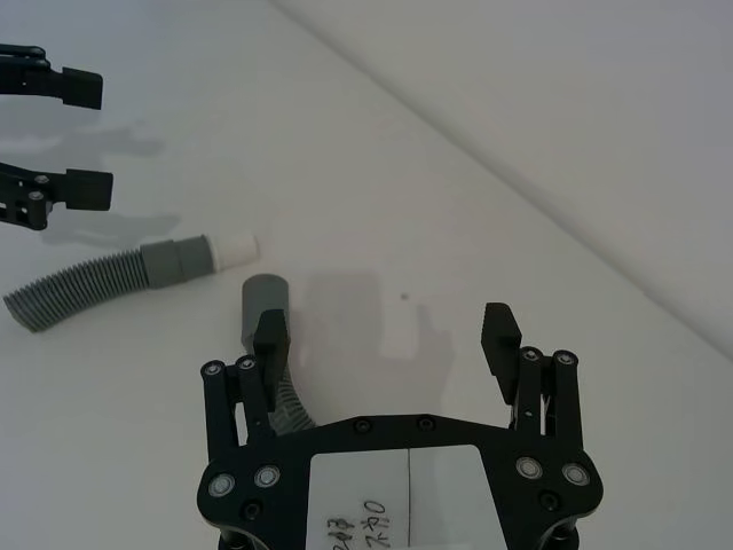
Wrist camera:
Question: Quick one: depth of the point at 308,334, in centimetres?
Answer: About 26.5 cm

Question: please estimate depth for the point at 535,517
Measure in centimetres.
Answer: About 9.5 cm

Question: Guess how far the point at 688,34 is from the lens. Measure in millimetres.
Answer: About 243 mm

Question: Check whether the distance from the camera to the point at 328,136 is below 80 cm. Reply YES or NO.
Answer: YES

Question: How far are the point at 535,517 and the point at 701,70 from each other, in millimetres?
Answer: About 269 mm

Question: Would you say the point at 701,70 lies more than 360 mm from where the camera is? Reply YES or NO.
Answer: NO

